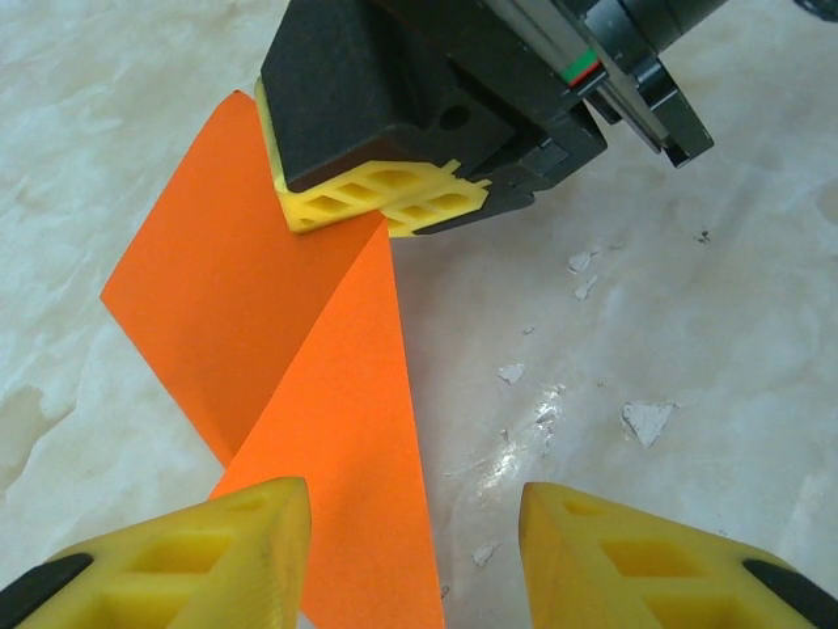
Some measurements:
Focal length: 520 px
1. My fingers vs the paper located at (275, 328): how far apart, left to right in millimeters?
40 millimeters left
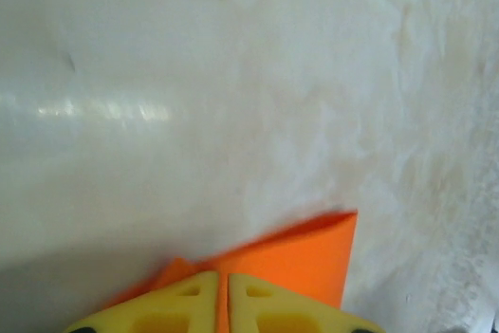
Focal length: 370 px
2. My fingers vs the paper located at (303, 251): how far apart, left to right in millimeters?
25 millimeters right
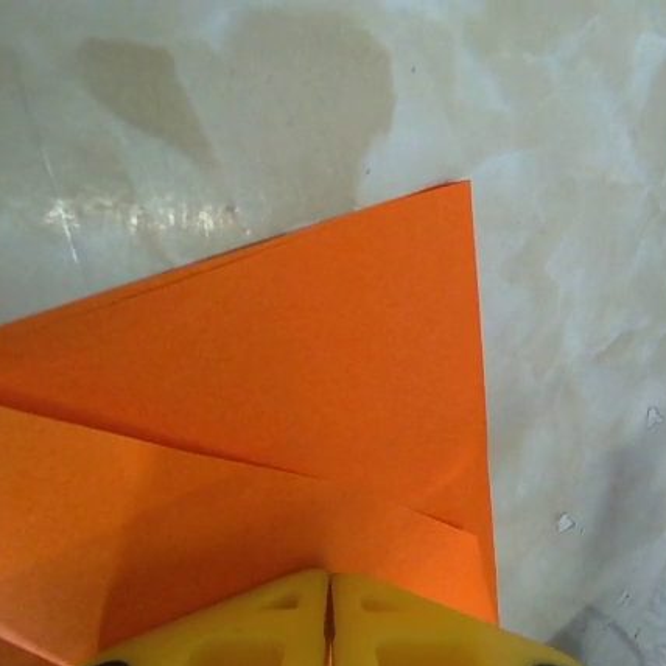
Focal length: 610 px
3. My fingers vs the creased orange layers located at (305, 358): how far apart, left to right in millimeters?
3 millimeters left
